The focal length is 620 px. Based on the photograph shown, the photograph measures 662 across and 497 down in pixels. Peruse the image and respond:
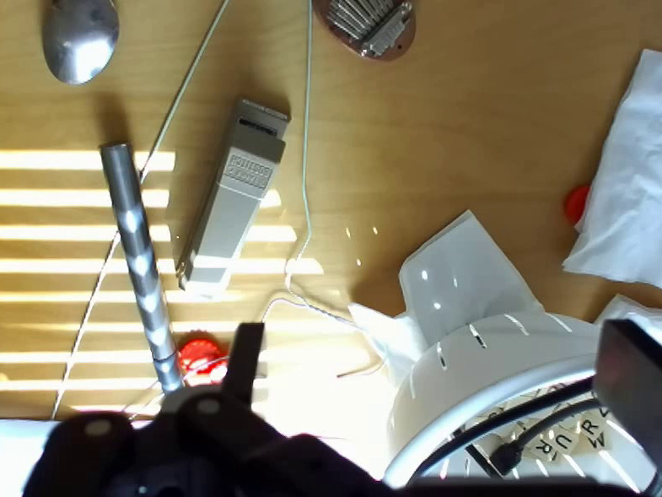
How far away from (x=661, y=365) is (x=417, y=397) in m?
0.280

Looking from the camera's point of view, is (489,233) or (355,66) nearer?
(355,66)

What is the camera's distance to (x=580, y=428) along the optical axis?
50.4 centimetres

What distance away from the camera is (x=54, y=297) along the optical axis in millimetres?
455

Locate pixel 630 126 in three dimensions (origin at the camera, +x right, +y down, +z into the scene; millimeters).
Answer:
(204, -83, 430)

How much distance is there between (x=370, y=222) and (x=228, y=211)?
0.114 metres

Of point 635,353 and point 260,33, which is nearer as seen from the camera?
point 635,353

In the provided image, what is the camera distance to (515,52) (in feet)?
1.334

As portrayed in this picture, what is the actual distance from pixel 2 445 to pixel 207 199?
0.271m

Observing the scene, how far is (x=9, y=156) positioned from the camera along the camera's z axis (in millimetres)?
410

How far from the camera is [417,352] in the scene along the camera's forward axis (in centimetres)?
48.3

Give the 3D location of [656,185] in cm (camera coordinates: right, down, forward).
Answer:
(23.1, -4.5, 44.5)

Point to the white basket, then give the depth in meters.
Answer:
[464, 380], 0.366 meters

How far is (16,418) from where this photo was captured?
497 mm

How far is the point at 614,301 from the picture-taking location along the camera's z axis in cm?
49.3

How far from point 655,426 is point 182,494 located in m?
0.100

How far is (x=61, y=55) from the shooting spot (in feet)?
1.235

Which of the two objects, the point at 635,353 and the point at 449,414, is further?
the point at 449,414
